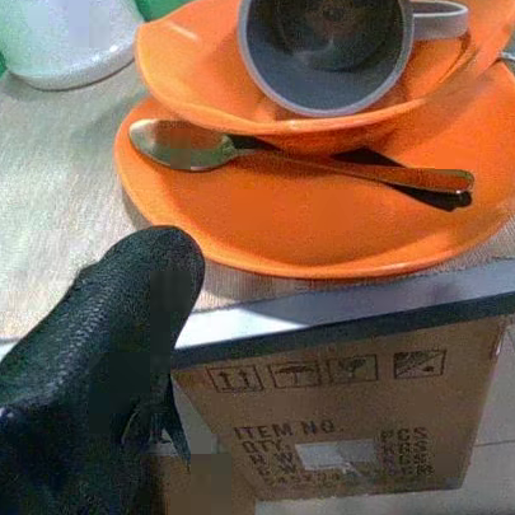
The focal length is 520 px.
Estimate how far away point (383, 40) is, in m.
0.259
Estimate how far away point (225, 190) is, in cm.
26.4
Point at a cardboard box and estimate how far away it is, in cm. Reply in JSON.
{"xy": [338, 415], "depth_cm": 57.7}
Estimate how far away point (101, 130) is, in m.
0.341
